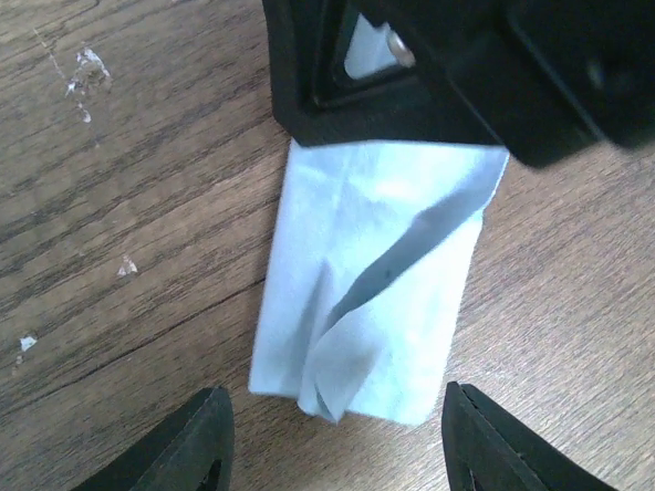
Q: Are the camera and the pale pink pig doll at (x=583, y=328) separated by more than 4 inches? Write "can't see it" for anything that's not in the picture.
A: can't see it
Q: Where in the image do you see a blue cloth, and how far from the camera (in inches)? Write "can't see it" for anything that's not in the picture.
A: (x=372, y=272), 5.1 inches
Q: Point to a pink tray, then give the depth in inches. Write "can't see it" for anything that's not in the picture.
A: can't see it
